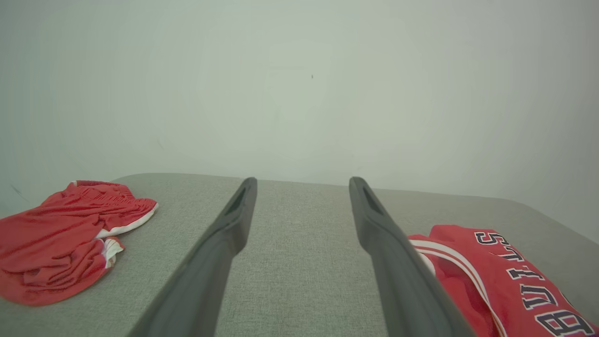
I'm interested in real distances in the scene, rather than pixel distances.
Q: From point (50, 243), how far is point (393, 62)?
A: About 75.6 centimeters.
Q: i need the depth for point (484, 266)
A: About 26.0 centimeters.
Q: Out of point (50, 243) and point (223, 48), which is closer in?
A: Point (50, 243).
